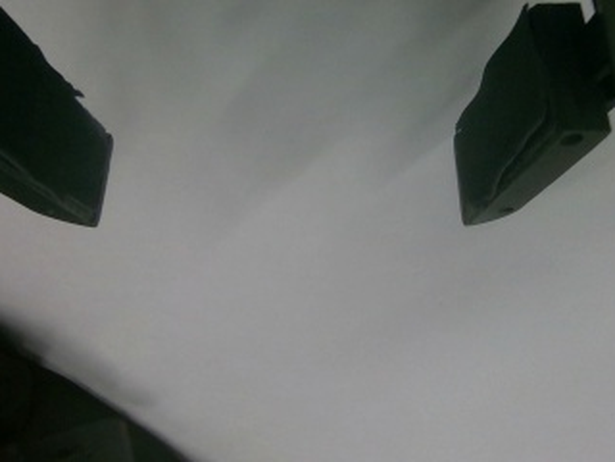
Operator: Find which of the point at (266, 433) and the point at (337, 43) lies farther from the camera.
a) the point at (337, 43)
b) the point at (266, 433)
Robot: b
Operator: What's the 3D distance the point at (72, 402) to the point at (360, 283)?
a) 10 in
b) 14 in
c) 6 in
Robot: c
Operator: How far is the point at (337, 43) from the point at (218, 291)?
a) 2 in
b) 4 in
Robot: b
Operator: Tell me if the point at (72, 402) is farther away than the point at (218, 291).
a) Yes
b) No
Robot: a
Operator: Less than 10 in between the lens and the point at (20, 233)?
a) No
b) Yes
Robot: b
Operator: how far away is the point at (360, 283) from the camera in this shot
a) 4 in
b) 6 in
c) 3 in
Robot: b
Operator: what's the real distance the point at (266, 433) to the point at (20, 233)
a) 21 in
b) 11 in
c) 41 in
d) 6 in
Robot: d
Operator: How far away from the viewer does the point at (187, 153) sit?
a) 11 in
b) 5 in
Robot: b
